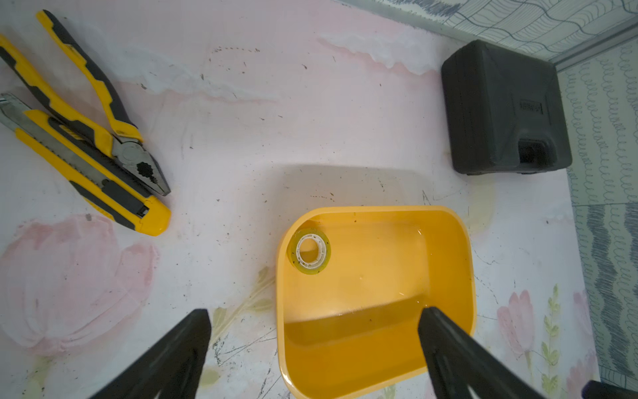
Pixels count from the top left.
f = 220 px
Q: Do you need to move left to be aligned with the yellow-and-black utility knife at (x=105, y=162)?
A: yes
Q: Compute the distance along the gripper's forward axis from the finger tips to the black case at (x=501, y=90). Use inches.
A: 12.2 inches
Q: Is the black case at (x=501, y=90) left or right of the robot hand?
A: right
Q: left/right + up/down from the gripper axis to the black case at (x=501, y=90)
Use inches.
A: right by 11.3 inches, up by 2.6 inches
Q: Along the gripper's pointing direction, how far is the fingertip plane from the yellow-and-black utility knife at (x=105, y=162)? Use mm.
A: 124 millimetres
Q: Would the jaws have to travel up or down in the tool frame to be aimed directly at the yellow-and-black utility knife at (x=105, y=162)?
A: up
